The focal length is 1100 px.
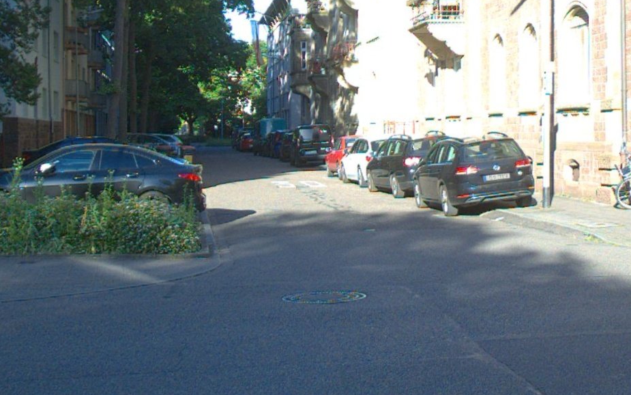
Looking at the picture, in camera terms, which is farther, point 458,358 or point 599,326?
point 599,326

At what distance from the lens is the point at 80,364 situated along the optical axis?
724 cm

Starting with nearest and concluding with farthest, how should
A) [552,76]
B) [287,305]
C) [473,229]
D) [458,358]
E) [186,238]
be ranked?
[458,358], [287,305], [186,238], [473,229], [552,76]

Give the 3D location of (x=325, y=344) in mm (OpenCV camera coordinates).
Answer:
(73, 944, 7582)

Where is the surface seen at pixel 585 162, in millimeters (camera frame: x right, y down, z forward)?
(5668, -695, 22842)

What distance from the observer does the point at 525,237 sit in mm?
15987

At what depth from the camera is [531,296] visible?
9.61 meters

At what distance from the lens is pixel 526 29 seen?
2775cm

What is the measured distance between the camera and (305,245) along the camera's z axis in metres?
16.1

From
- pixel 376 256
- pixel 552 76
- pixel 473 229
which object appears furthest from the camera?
pixel 552 76

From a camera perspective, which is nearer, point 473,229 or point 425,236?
point 425,236

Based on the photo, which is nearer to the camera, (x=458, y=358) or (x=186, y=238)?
(x=458, y=358)

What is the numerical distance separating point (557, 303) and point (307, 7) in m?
69.6

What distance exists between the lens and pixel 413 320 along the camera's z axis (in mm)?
8509

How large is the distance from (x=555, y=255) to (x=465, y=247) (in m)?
1.71

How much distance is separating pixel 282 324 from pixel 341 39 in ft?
175

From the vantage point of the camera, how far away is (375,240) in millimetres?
16179

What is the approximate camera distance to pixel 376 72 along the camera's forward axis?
49655 millimetres

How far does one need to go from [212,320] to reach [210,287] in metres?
2.40

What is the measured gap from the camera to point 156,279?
12.4 meters

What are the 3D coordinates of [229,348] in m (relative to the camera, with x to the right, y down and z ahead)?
(-0.58, 0.97, 7.62)

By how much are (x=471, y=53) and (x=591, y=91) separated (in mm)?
9492

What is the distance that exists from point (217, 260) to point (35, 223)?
2.63 meters
